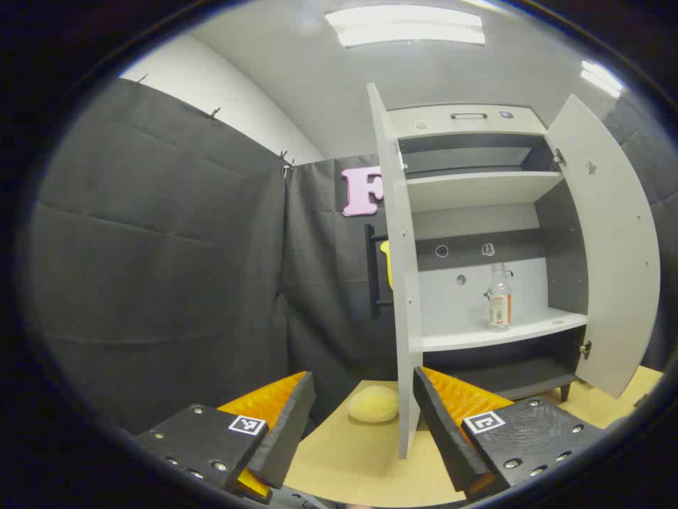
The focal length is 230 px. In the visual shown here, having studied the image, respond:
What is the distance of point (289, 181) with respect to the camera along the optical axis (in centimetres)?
126.8

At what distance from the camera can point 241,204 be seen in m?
0.993

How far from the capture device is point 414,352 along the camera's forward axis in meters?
0.283

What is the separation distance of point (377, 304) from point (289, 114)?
262.0cm

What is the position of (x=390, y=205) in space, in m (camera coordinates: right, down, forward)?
(0.062, -0.069, 0.267)

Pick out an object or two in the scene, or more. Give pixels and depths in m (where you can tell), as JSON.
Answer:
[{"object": "pale wooden table", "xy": [349, 459]}, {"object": "cabinet", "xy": [477, 120], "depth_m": 0.463}, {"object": "round yellow sponge", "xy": [373, 404], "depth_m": 0.558}, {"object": "clear bottle", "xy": [499, 297]}]

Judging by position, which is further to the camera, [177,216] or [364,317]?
[364,317]

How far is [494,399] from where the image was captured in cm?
7.3

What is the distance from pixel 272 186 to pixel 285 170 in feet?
0.647

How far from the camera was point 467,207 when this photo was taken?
0.722 m

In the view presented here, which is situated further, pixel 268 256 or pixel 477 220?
pixel 268 256

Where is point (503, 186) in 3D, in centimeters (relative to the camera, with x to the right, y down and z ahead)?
(48.2, -23.6, 51.1)

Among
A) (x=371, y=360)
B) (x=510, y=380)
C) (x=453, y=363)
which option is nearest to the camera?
(x=510, y=380)

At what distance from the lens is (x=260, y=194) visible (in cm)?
112.1

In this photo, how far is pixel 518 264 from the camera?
624mm

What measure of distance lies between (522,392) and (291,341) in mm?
1057

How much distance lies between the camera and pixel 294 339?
107.8 cm

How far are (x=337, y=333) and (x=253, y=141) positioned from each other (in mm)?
1272
